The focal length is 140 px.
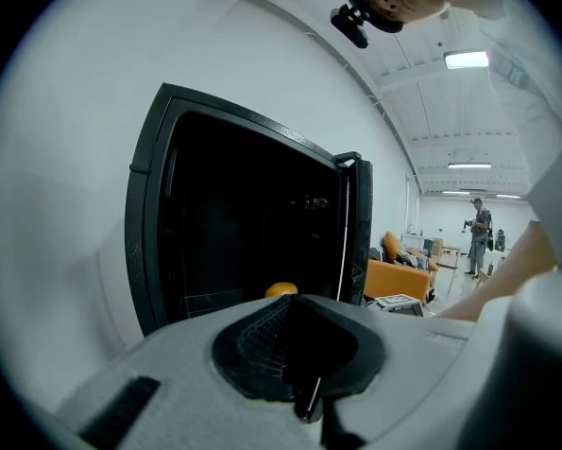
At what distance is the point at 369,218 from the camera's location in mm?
282

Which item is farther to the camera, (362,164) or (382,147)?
(382,147)

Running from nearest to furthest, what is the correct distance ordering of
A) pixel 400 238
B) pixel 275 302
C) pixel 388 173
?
1. pixel 275 302
2. pixel 388 173
3. pixel 400 238

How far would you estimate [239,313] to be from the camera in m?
0.079

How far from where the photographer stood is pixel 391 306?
16.6cm

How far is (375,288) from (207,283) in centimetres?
150.8

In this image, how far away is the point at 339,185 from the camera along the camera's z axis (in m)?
0.303

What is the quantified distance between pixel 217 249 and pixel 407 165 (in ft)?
14.454

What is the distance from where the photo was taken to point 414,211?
126.41 inches

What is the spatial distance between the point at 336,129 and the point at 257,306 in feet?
4.160

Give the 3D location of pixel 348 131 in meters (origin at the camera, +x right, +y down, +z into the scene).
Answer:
(0.582, -0.823, 1.051)

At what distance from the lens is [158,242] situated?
124 millimetres

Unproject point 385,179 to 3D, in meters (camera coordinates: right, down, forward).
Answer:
(1.444, -0.642, 1.648)

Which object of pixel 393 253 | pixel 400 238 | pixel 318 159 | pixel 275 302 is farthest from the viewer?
pixel 400 238

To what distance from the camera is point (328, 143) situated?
89.3cm

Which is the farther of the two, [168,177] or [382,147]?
[382,147]

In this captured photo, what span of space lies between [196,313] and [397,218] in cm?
291.6

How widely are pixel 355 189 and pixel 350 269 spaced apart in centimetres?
17.6

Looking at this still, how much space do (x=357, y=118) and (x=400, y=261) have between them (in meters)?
1.676

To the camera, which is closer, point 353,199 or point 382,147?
point 353,199

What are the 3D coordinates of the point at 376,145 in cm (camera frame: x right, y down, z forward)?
(119.3, -101.7, 145.2)

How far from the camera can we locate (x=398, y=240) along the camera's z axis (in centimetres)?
158.9

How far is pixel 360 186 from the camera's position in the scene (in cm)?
27.9
